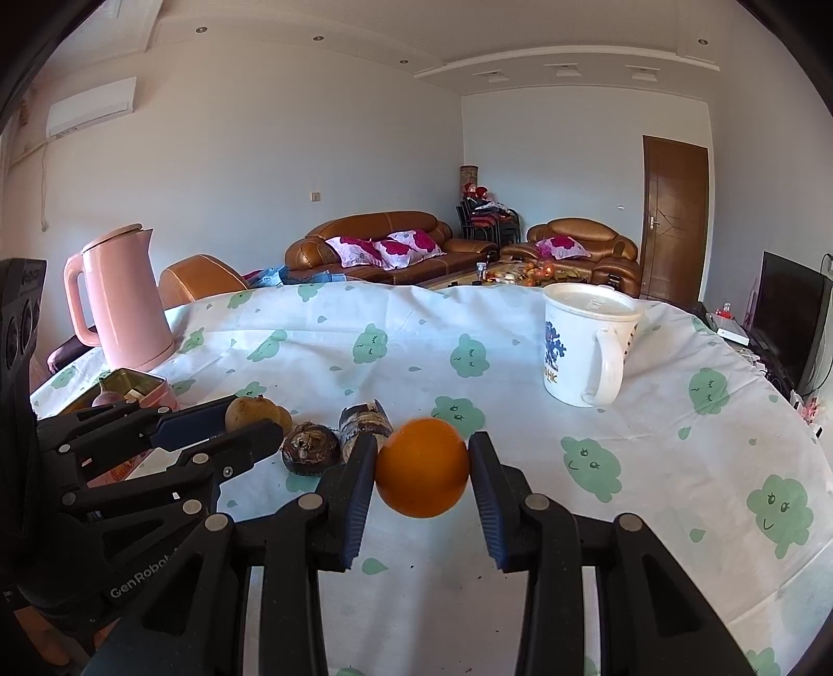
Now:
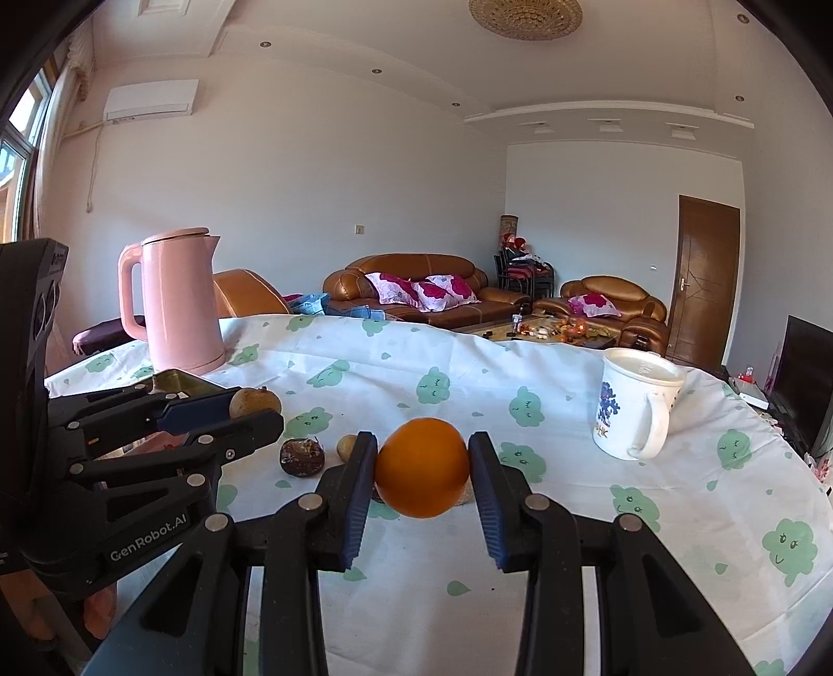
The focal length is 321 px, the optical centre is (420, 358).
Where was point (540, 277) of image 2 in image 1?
[505, 224]
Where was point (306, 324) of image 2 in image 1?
[245, 299]
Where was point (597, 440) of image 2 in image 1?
[548, 386]
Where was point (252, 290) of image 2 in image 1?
[210, 275]
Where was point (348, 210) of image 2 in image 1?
[302, 179]
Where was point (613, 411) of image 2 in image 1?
[559, 353]
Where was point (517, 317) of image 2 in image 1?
[481, 265]
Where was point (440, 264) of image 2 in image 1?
[401, 221]
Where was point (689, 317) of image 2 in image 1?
[661, 255]
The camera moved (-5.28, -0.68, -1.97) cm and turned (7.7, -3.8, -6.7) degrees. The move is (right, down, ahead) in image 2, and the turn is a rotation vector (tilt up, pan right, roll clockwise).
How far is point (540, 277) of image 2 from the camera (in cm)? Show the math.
In image 1: (505, 224)
Lens distortion: too large to triangulate
Depth by eye ≈ 379.6 cm
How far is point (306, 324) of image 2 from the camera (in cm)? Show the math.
In image 1: (245, 299)
Lens distortion: too large to triangulate
Depth by eye ≈ 50.3 cm
